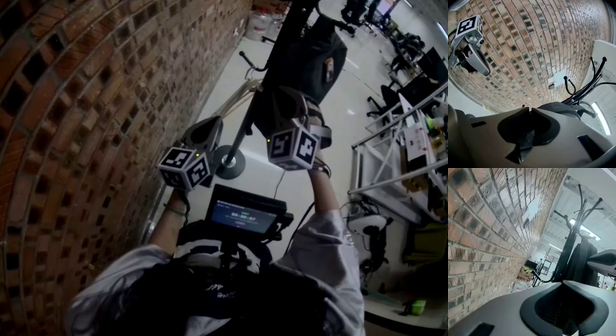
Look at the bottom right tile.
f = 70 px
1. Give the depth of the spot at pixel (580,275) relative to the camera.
About 20.6 cm.
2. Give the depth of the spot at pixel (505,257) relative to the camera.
About 73.1 cm.
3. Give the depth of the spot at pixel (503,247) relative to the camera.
About 60.4 cm.
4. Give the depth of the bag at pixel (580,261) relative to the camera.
About 22.1 cm.
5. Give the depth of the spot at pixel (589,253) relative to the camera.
About 21.4 cm.
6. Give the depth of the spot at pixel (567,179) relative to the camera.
About 86.2 cm.
